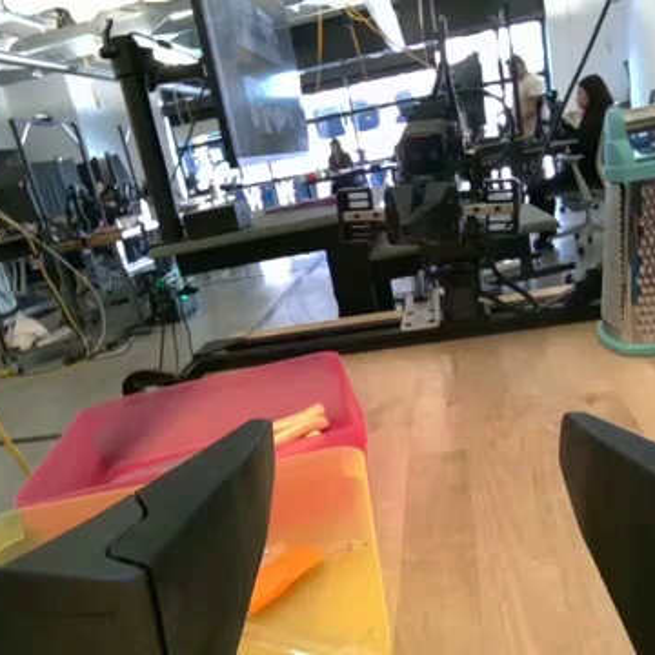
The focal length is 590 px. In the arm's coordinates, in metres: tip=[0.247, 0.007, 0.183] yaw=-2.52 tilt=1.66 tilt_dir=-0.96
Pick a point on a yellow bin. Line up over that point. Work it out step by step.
Yellow bin: pixel (326, 617)
Going straight down, the gripper lands: below the picture
Gap right in the picture ≈ -0.066 m
Gap up in the picture ≈ 0.186 m
Picture right, in the arm's axes = (cos(yaw), sin(yaw)) = (cos(-2.52), sin(-2.52)) = (-0.813, -0.582)
Picture up, in the arm's axes = (-sin(yaw), cos(yaw)) = (0.582, -0.813)
Move = gap right · picture right + gap up · picture up = -0.066 · (-0.813, -0.582) + 0.186 · (0.582, -0.813) = (0.162, -0.113) m
Goal = tip + move = (0.247, 0.007) + (0.162, -0.113) = (0.409, -0.106) m
Length of the move = √(0.162² + (-0.113)²) = 0.198 m
Lined up before moving (within 0.02 m)? 0.198 ≥ 0.02, so no
